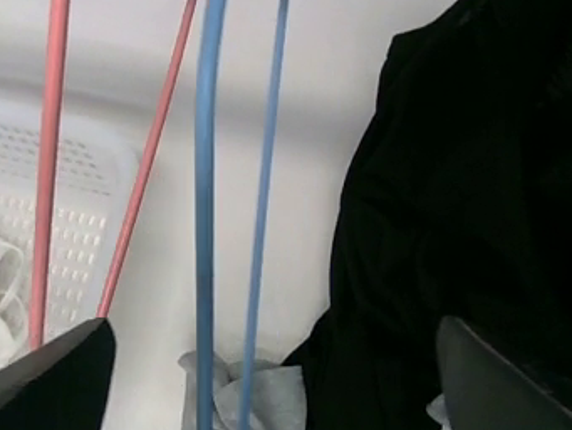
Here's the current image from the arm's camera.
fingertips to the black garment @ (487, 195), forward component along the gripper's pointing direction only? [meters]
0.168
Please report the left/right offset of the black garment @ (487, 195) from the gripper. [meters]
right 0.113
